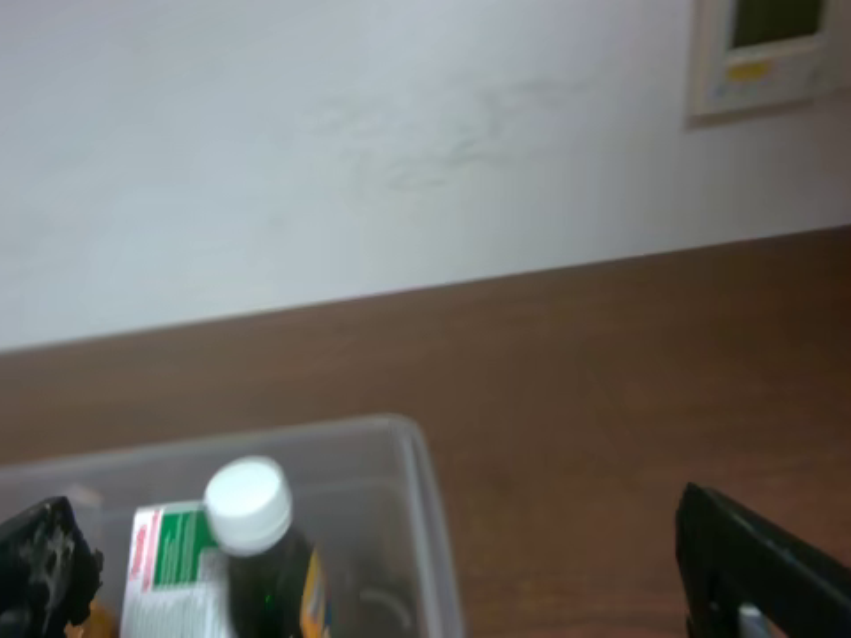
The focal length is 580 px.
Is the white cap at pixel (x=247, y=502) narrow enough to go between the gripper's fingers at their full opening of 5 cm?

yes

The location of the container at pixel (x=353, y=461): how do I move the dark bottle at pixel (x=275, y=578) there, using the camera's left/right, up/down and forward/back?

3.0 cm right, then 3.1 cm up, then 5.7 cm forward

